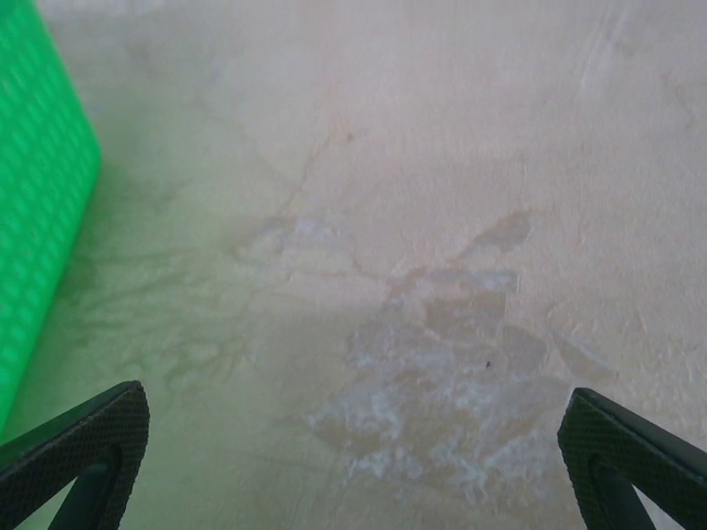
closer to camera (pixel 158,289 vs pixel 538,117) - Pixel 158,289
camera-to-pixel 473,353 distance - 14.9 cm
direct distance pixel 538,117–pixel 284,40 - 15.9 cm
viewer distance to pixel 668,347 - 14.3 cm
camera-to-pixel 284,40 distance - 26.6 cm
